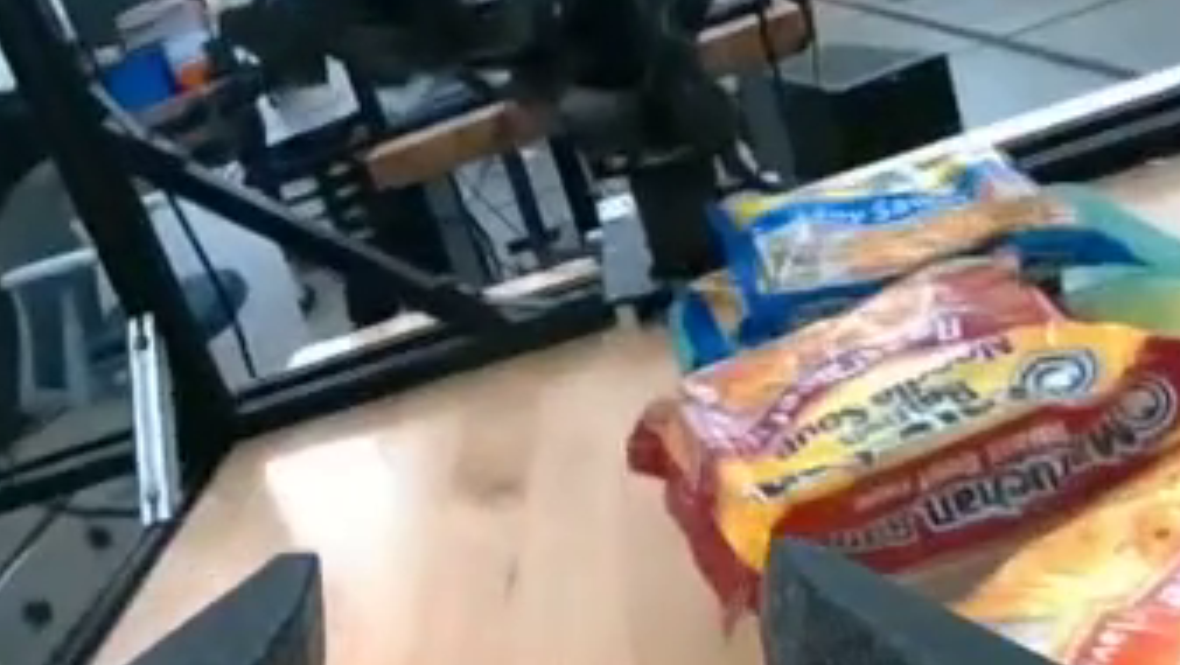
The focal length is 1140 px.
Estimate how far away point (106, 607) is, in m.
0.628
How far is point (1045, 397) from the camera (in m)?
0.284
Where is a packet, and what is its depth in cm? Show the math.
Location: (919, 425)
Edges: (684, 531), (1130, 329)
Size in the image = √((1130 − 684)² + (531 − 329)²) = 490 px
True size ≈ 12.7 cm
Depth = focal length × true size ÷ size in the image = 1140 × 12.7 ÷ 490 = 29.5 cm
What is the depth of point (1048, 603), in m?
0.242
